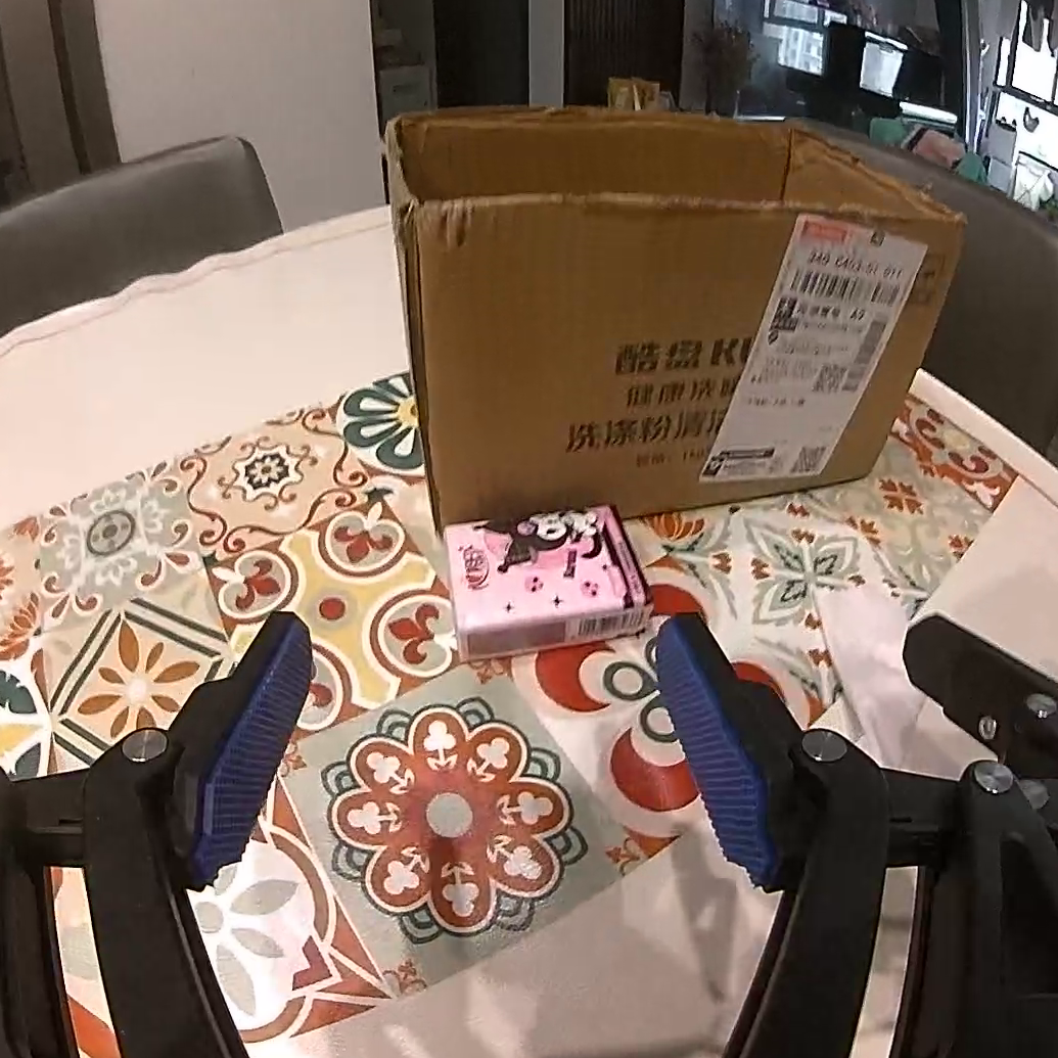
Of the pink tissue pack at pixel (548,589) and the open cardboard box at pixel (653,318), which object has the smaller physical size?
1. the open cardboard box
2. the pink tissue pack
2

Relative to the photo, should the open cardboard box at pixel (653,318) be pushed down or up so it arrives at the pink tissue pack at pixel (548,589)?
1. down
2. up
1

